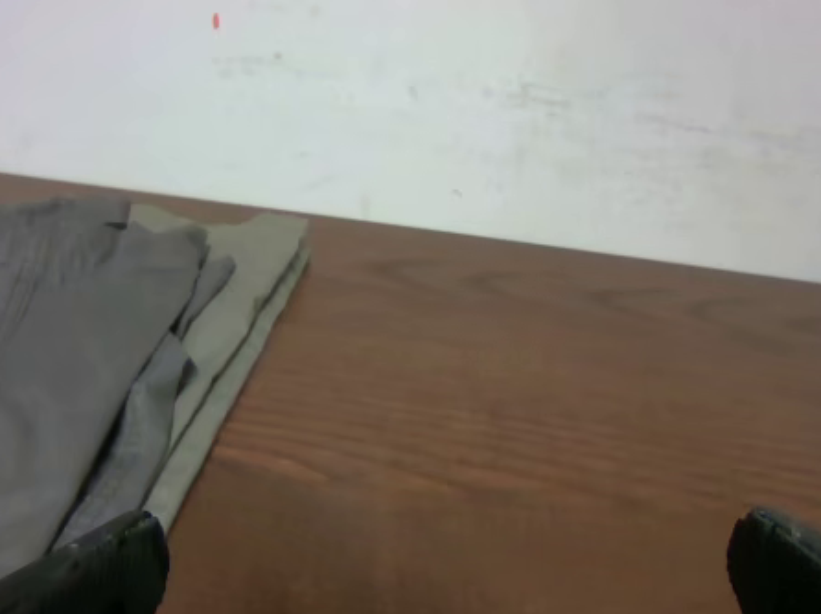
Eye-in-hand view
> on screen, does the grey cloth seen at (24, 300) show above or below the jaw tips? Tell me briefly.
The grey cloth seen at (24, 300) appears above the jaw tips in the photo.
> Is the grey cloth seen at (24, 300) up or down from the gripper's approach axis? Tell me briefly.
The gripper should go down.
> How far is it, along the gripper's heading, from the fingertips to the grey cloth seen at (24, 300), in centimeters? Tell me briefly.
25.7 centimetres along the approach axis.
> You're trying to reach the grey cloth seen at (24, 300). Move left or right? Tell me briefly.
Hmm, left.
